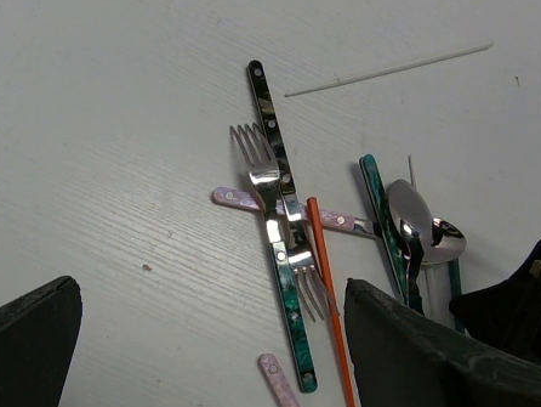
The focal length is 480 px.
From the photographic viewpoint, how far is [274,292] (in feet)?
1.179

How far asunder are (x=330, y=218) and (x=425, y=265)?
90mm

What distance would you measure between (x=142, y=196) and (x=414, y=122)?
9.88 inches

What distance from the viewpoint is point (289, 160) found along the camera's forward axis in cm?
39.0

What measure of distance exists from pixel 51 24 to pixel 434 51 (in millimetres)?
339

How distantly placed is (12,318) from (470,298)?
358 mm

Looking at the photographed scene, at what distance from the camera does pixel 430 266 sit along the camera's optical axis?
1.348 feet

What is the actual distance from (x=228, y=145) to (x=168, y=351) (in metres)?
0.162

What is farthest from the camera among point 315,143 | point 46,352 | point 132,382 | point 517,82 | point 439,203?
point 517,82

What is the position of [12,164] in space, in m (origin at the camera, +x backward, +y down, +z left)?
(-0.317, -0.027, 0.179)

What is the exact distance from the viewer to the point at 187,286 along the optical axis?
0.338 m

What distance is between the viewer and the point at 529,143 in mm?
483

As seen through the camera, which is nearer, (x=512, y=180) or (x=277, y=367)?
(x=277, y=367)

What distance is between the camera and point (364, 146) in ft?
1.370

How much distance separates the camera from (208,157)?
367 mm

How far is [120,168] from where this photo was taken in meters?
0.342

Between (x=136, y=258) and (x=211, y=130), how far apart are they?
0.115m

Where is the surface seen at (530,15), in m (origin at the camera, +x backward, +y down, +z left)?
(-0.525, -0.192, -0.266)

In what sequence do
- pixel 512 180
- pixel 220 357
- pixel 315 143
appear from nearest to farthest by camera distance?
1. pixel 220 357
2. pixel 315 143
3. pixel 512 180

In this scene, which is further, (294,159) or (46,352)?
(294,159)

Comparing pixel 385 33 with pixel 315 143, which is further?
pixel 385 33

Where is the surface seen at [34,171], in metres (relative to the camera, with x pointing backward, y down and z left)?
(-0.321, -0.022, 0.165)

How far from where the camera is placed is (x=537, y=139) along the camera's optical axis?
0.488 metres
